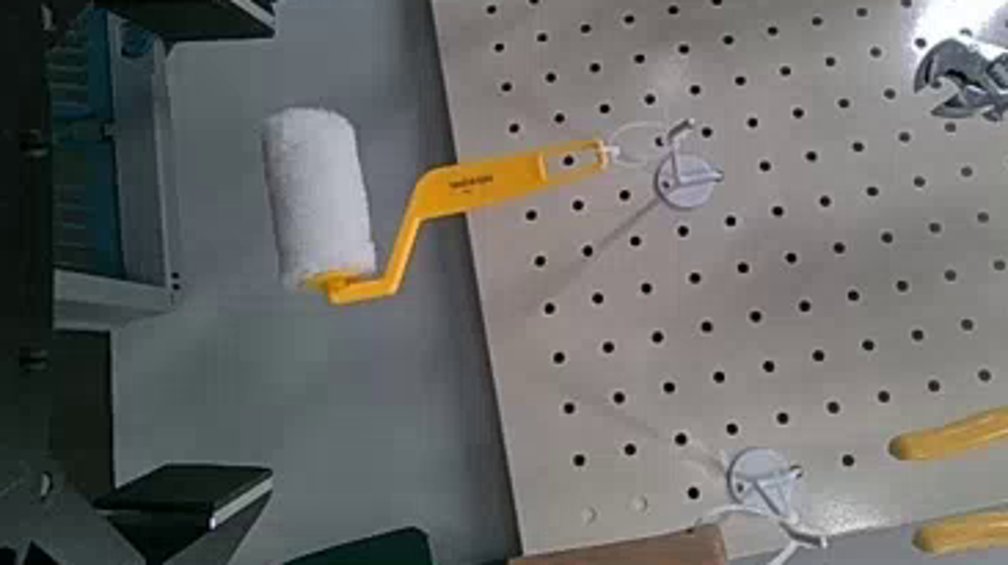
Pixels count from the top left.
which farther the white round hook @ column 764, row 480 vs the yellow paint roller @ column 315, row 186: the white round hook
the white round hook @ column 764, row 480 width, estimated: 35 mm
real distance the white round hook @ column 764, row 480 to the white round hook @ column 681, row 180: 176 mm
